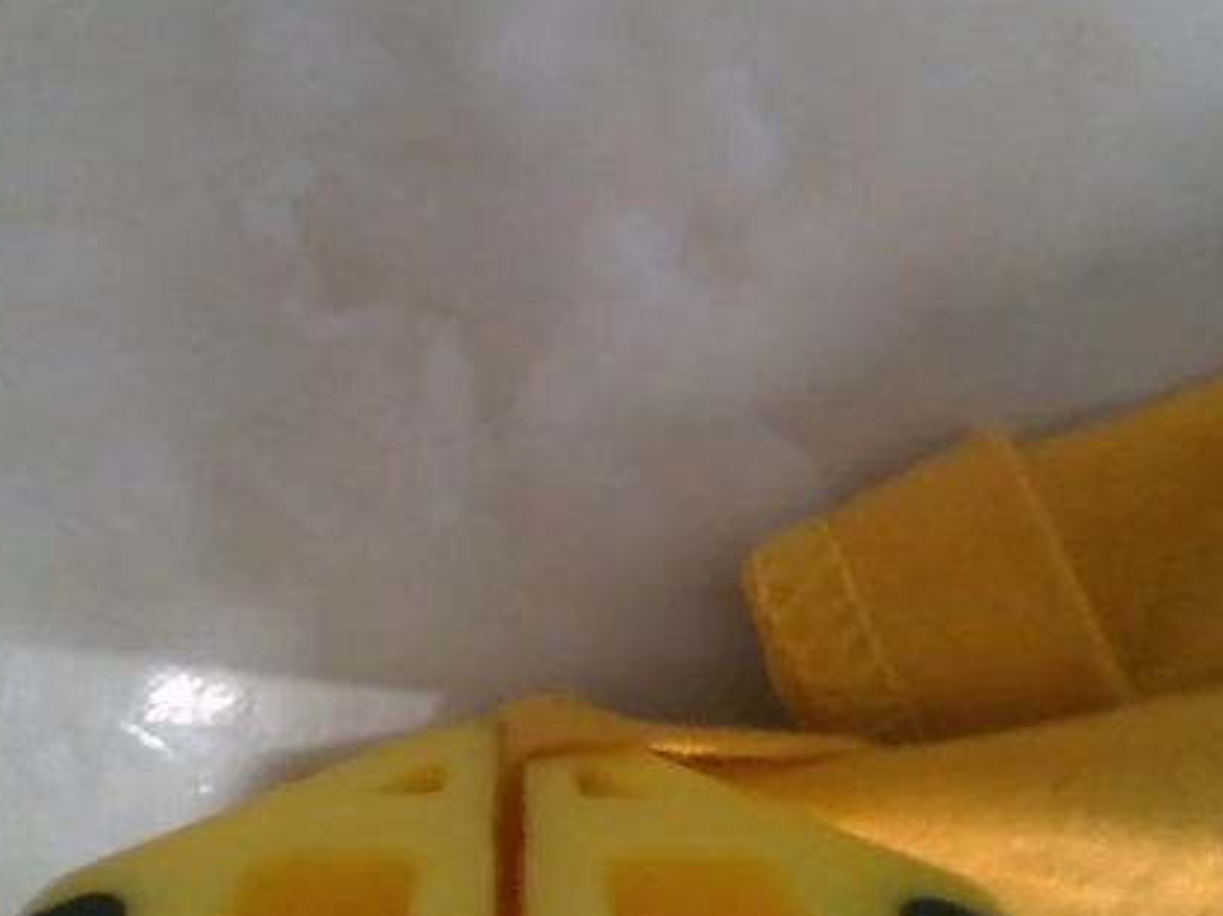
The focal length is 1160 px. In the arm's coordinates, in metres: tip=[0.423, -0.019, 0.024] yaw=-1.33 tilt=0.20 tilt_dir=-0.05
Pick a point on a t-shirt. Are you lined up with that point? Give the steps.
T-shirt: pixel (1171, 820)
Spot straight below the gripper: (505, 713)
Offset right in the picture: about 0.048 m
Offset up in the picture: about 0.003 m
Picture right, in the arm's axes = (cos(yaw), sin(yaw)) = (cos(-1.33), sin(-1.33)) = (0.238, -0.971)
Picture up, in the arm's axes = (-sin(yaw), cos(yaw)) = (0.971, 0.238)
Move = offset right * picture right + offset up * picture up = 0.048 * (0.238, -0.971) + 0.003 * (0.971, 0.238) = (0.014, -0.046) m
Goal = tip + move = (0.423, -0.019) + (0.014, -0.046) = (0.437, -0.065) m
Length of the move = sqrt(0.014^2 + (-0.046)^2) = 0.048 m
Lined up (within 0.02 m)? 0.048 >= 0.02, so no
